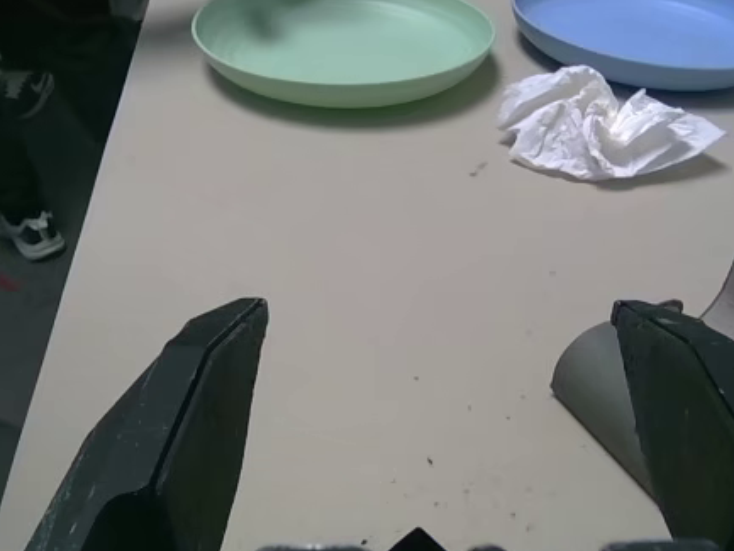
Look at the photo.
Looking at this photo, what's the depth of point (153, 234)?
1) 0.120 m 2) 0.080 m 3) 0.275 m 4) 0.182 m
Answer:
3
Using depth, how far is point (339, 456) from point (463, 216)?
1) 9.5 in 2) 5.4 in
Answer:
2
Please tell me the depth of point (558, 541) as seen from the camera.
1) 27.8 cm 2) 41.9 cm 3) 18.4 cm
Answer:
3
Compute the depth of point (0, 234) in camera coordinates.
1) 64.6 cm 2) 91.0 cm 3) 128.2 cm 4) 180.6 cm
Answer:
3
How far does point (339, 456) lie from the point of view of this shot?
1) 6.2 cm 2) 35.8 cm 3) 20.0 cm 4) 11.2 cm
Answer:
3
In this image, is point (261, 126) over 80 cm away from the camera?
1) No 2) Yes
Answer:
1
